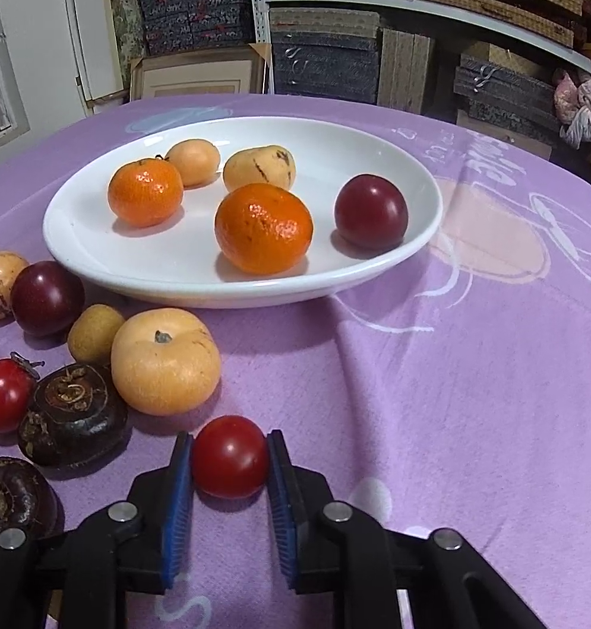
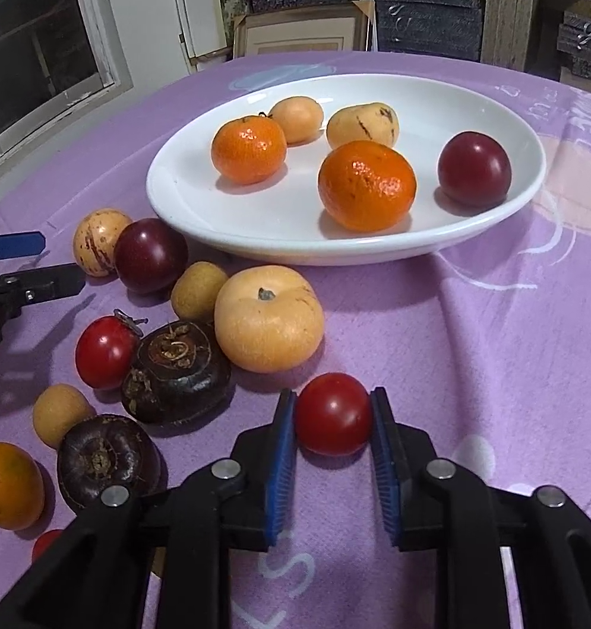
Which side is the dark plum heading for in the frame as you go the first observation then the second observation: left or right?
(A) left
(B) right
B
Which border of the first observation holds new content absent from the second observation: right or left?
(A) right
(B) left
A
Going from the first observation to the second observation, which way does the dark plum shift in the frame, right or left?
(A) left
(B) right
B
